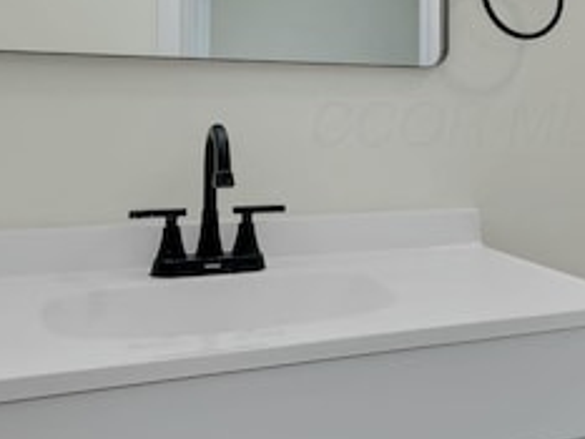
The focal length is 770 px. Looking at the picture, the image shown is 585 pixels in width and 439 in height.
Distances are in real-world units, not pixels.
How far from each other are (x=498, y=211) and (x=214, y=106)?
0.54m

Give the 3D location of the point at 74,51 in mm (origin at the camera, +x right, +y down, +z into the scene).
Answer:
(-314, -257, 1227)

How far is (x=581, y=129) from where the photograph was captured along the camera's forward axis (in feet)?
4.59

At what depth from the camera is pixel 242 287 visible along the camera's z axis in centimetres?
117

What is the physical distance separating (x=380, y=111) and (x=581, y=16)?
1.48 feet

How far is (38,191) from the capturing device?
1241 millimetres

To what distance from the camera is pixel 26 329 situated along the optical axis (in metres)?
0.95

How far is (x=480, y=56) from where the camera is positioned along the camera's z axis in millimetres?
1346

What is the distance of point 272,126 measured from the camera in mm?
1297

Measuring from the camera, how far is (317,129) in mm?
1311

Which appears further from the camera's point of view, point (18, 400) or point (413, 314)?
point (413, 314)

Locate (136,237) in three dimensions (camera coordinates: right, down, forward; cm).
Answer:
(-22, 2, 126)

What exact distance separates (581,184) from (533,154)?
120 mm

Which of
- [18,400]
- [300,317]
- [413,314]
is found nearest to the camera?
[18,400]

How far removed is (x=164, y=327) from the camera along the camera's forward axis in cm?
114

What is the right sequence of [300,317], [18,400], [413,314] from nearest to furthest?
1. [18,400]
2. [413,314]
3. [300,317]

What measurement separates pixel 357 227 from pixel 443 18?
0.40m

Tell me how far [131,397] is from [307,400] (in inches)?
6.5

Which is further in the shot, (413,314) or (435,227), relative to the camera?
(435,227)

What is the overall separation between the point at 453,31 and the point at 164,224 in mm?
586

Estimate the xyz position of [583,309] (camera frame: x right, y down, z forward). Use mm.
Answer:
(347, 110, 884)

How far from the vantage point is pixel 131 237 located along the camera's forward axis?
1258 millimetres

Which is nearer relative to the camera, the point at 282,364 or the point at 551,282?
the point at 282,364
